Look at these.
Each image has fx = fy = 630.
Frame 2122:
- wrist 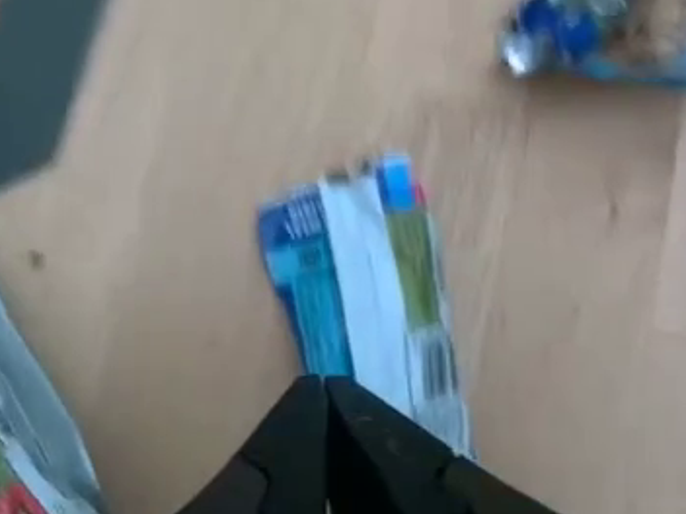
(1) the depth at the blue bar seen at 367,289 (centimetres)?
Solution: 14.4 centimetres
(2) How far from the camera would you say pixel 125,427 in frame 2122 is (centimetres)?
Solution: 14.0 centimetres
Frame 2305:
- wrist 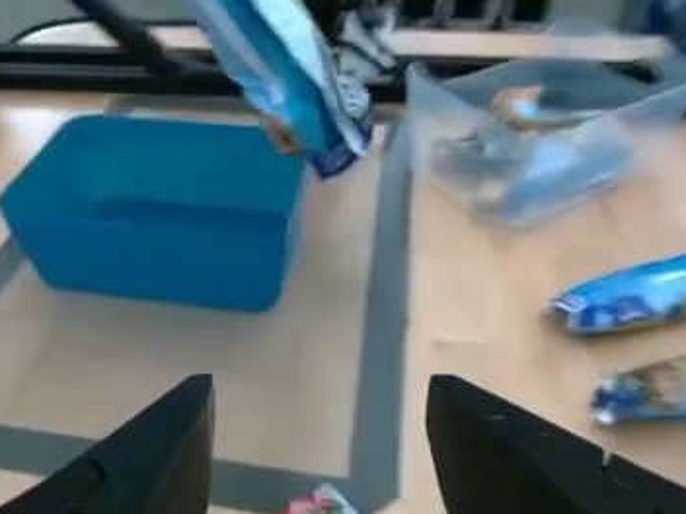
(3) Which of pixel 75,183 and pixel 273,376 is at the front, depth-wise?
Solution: pixel 273,376
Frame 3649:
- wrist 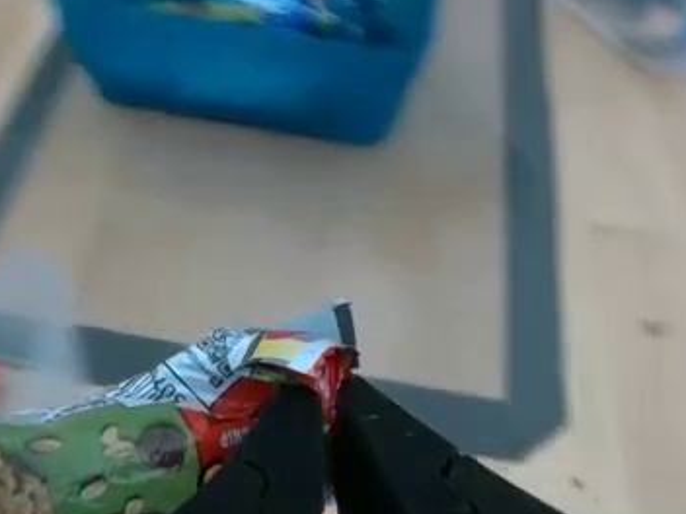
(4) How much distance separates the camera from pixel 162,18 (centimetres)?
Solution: 28.7 centimetres
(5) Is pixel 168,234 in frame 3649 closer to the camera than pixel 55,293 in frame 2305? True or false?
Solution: true
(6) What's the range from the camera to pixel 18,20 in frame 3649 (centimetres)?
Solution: 37.1 centimetres
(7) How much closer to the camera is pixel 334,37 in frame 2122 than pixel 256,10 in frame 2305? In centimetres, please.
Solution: 13.7 centimetres
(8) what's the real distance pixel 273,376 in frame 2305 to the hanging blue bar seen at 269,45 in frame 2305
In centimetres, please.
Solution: 18.1 centimetres
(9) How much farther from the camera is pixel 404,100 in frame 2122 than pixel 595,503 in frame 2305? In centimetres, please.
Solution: 10.3 centimetres
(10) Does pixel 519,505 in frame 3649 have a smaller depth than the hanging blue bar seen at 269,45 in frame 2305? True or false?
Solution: true
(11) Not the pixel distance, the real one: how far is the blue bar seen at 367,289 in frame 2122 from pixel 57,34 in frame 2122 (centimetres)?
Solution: 9.5 centimetres
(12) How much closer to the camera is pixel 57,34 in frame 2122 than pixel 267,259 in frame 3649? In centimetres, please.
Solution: 15.1 centimetres
